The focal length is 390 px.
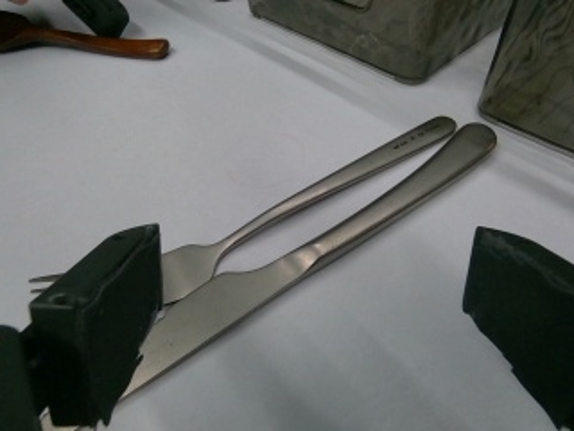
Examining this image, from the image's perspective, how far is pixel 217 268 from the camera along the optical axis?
154mm

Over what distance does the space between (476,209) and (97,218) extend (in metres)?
0.164

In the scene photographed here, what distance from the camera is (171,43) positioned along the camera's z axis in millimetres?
274

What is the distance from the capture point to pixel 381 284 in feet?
0.468

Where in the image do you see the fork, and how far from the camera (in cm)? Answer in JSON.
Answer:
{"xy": [325, 189], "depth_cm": 17.3}

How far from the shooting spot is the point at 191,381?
0.126 meters

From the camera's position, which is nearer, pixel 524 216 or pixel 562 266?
pixel 562 266

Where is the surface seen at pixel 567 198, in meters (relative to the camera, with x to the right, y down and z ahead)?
(0.112, -0.007, 0.159)

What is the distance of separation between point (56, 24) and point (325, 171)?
10.98 inches

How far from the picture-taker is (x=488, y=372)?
0.397ft

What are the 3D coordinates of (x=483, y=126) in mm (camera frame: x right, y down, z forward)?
(92, -41, 184)

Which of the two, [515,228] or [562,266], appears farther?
[515,228]

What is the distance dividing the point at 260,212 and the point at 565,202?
4.84 inches

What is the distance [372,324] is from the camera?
0.134 metres

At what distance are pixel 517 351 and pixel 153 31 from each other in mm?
304

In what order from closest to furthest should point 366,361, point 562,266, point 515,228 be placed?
point 562,266, point 366,361, point 515,228

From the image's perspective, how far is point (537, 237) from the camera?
0.489 ft

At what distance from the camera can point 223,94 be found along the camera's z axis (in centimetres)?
22.8
